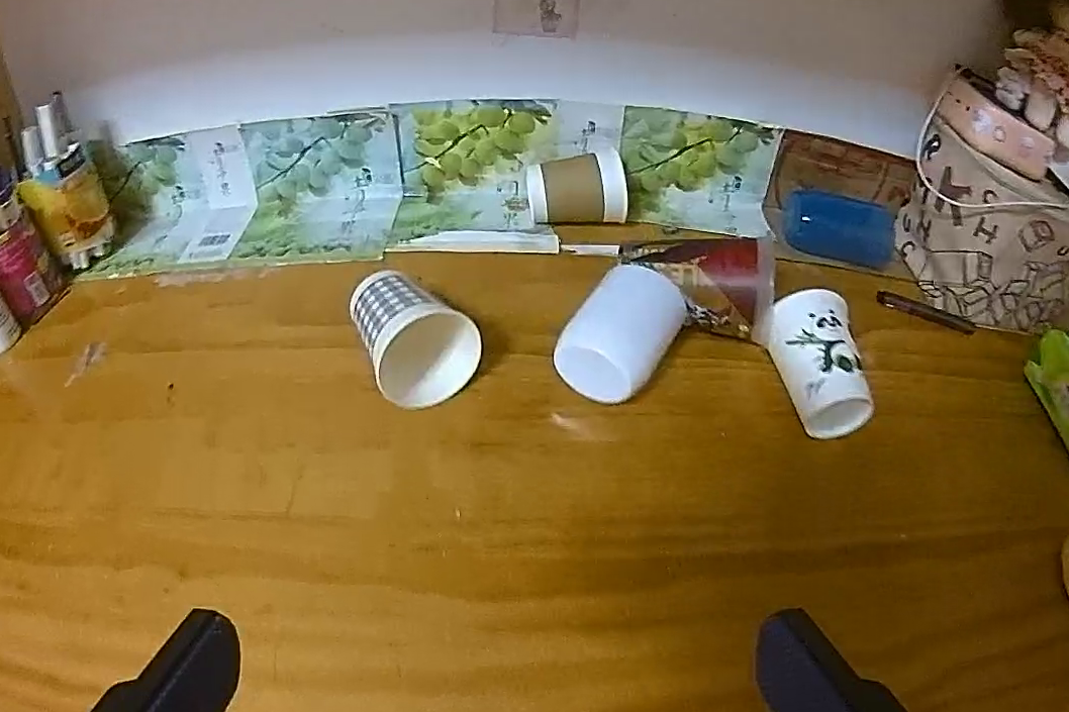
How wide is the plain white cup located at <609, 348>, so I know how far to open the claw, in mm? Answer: approximately 62 millimetres
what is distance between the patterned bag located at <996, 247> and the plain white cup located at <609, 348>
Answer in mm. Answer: approximately 398 millimetres
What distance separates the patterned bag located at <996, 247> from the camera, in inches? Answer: approximately 15.8 inches
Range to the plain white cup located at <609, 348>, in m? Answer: approximately 0.378 metres
